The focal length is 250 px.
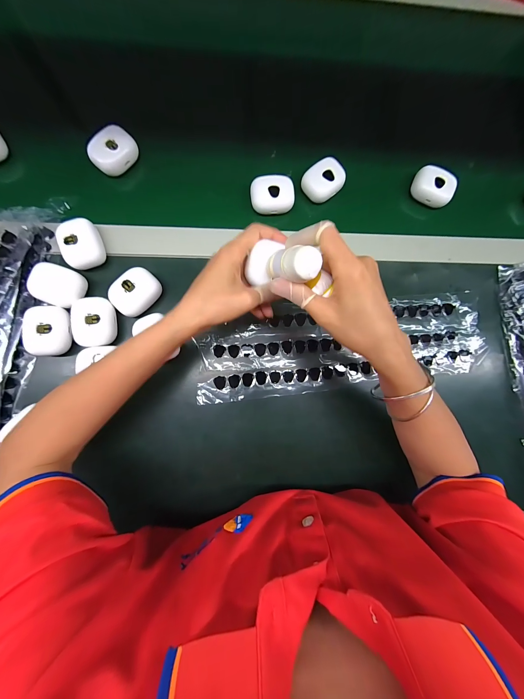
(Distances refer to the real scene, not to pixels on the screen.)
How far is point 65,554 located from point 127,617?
0.194 feet

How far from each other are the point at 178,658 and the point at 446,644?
150 millimetres

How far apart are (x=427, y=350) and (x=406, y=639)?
308 mm

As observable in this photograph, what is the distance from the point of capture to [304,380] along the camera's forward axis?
0.340m

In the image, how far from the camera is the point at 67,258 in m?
0.305

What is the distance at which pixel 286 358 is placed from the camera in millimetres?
337

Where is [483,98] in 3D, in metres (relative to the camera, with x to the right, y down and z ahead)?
(0.499, -0.566, 0.565)

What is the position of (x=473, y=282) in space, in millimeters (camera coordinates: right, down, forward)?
(304, -97, 360)

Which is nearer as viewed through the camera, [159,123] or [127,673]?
[127,673]

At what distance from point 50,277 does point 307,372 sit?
340 mm

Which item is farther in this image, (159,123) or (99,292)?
(159,123)

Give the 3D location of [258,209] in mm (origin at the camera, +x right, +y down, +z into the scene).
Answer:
(-5, -195, 349)

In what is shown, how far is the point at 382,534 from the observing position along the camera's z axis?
214 mm

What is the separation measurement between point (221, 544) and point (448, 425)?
0.246 metres

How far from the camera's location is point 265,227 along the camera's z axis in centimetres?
23.5

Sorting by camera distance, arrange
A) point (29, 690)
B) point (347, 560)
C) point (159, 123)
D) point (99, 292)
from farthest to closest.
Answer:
point (159, 123), point (99, 292), point (347, 560), point (29, 690)

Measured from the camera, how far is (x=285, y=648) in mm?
149

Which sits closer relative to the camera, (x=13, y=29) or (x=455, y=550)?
(x=455, y=550)

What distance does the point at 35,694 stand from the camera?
0.121 meters

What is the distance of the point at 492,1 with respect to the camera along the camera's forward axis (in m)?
0.426

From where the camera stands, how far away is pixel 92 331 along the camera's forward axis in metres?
0.297

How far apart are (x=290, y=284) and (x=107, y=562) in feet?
0.831

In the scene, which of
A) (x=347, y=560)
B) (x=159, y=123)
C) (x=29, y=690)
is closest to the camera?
(x=29, y=690)
